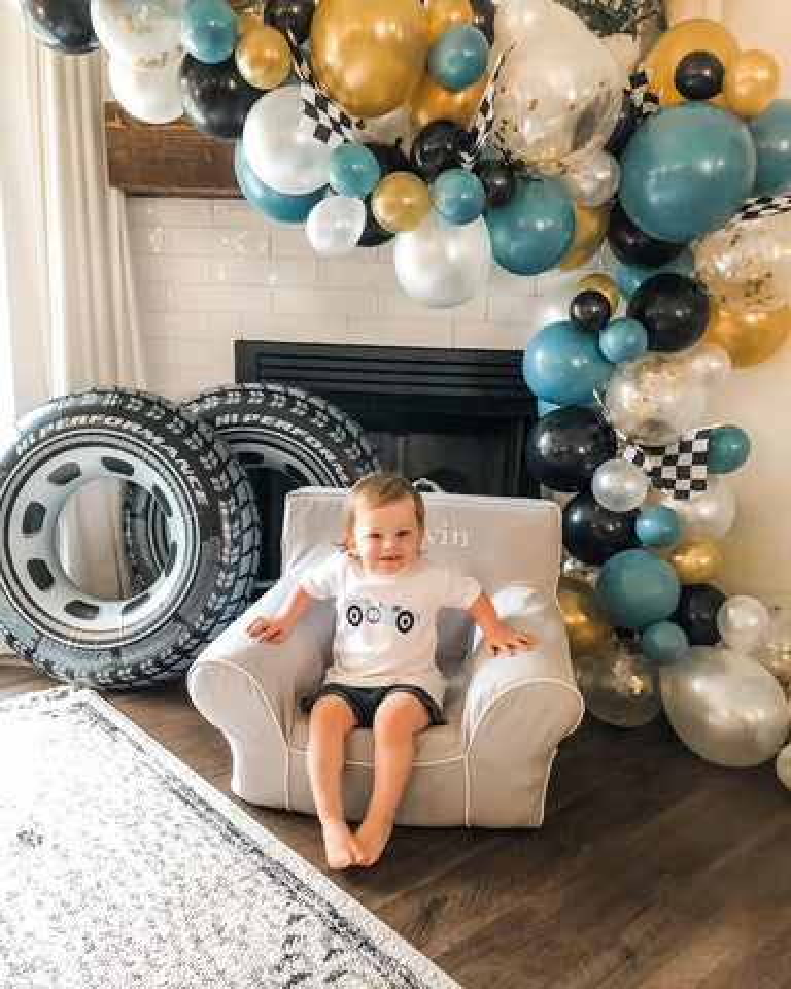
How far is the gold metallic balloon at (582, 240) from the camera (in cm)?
213.3
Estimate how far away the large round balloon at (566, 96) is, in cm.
172.8
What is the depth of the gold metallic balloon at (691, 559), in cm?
225.4
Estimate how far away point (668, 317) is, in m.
2.066
